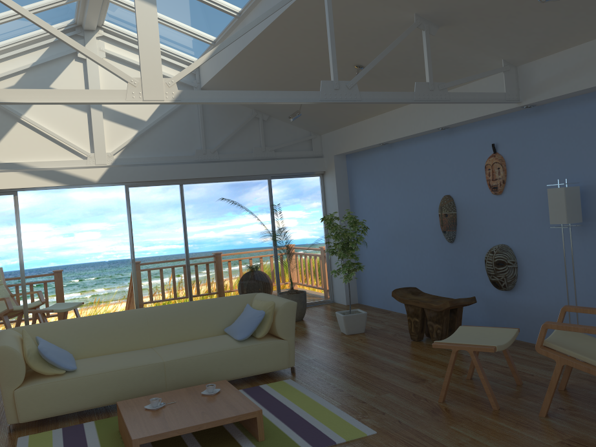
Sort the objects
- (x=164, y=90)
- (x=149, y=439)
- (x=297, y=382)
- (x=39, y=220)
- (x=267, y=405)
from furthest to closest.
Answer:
(x=39, y=220)
(x=297, y=382)
(x=267, y=405)
(x=164, y=90)
(x=149, y=439)

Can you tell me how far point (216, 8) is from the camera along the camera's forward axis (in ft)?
19.8

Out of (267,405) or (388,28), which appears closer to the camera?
(267,405)

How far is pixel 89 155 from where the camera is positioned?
7328 mm

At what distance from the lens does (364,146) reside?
7.55 meters

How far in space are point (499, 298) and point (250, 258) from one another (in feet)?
11.9

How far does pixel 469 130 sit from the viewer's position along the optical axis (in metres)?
5.97

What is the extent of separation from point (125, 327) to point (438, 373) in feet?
9.02

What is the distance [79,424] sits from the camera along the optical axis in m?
4.29

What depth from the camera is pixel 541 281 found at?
529cm

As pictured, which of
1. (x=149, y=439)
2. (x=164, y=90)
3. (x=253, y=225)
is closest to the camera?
(x=149, y=439)

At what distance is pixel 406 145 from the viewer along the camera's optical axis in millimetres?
7029

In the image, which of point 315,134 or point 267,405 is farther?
point 315,134

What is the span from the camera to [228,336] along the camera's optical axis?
522cm

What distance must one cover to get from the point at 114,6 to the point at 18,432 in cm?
484

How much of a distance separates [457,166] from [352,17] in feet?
6.97

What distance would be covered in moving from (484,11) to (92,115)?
5.05 meters

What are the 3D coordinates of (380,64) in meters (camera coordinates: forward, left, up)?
(5.72, -0.83, 1.60)

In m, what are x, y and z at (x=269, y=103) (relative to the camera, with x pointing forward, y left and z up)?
(4.09, 0.21, 0.86)

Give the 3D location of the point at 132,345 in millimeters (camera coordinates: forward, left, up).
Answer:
(5117, 1469, -1089)

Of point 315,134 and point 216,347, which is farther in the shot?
point 315,134

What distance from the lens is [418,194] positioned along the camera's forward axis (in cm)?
689

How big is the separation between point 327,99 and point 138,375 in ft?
8.51
